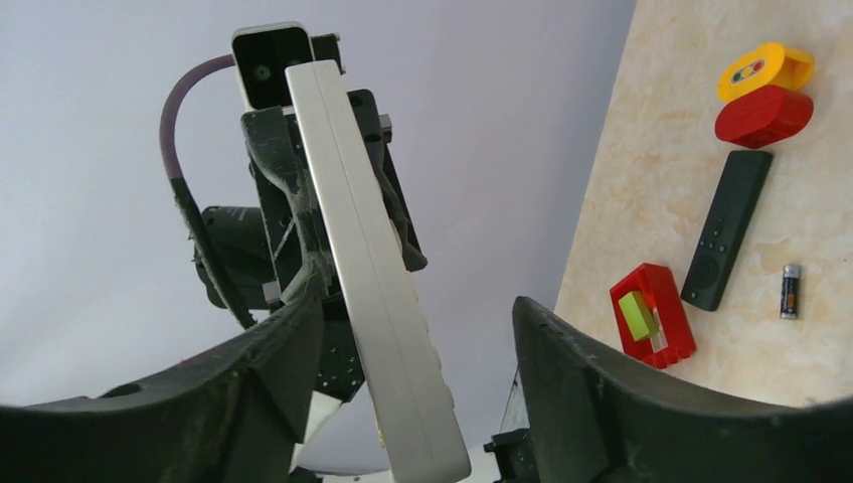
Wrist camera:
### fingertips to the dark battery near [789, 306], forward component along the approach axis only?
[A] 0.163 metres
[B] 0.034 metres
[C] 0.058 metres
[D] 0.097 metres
[D]

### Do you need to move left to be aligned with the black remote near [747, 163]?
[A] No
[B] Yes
[A]

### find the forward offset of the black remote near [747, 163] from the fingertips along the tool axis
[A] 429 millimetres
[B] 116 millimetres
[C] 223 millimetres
[C]

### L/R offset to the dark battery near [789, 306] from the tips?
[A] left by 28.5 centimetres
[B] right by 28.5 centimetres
[B]

